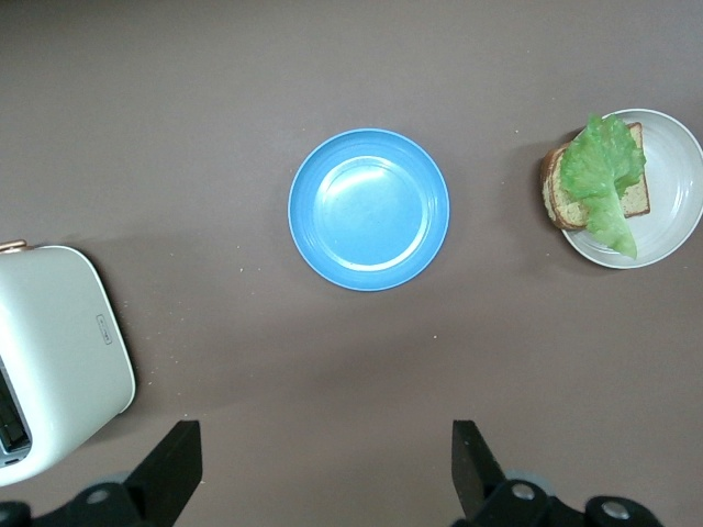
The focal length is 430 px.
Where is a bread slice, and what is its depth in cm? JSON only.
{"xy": [567, 214], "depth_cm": 50.5}
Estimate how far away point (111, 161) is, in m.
0.529
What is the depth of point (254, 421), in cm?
57.6
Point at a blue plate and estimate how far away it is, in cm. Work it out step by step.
Position in the image: (369, 197)
Edge pixels: (368, 129), (368, 290)
Span in pixels = 290 - 129 = 161 px
Real span ~ 19.8 cm
Distance = focal length * real span / span in pixels = 430 * 19.8 / 161 = 52.9 cm
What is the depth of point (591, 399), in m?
0.585
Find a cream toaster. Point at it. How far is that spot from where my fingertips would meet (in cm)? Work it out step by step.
Where the fingertips would meet: at (328, 429), depth ~ 16.4 cm
Cream toaster: at (67, 379), depth ~ 43.1 cm
Forward = object depth - fingertip depth = 43.1 - 16.4 = 26.7 cm
Right of the fingertips ~ -28.4 cm
Down from the fingertips ~ 5.1 cm
Total distance = sqrt(forward**2 + right**2 + down**2) = sqrt(26.7**2 + (-28.4)**2 + 5.1**2) = 39.3 cm
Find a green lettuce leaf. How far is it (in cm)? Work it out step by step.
Position in the image: (604, 159)
Edge pixels: (596, 239), (607, 117)
Span in pixels = sqrt((607 - 596)**2 + (239 - 117)**2) = 122 px
Real span ~ 14.6 cm
Distance = focal length * real span / span in pixels = 430 * 14.6 / 122 = 51.5 cm
